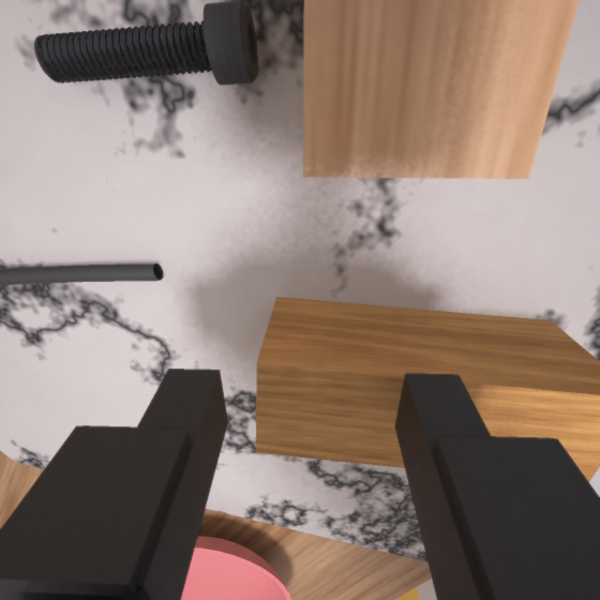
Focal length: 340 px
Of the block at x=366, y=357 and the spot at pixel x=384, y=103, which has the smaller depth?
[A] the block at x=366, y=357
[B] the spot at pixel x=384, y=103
[B]
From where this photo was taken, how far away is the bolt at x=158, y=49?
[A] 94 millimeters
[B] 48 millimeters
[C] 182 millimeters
[A]
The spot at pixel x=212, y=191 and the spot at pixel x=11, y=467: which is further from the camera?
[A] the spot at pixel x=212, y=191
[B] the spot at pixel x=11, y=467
[B]
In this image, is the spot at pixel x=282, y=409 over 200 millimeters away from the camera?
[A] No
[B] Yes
[A]
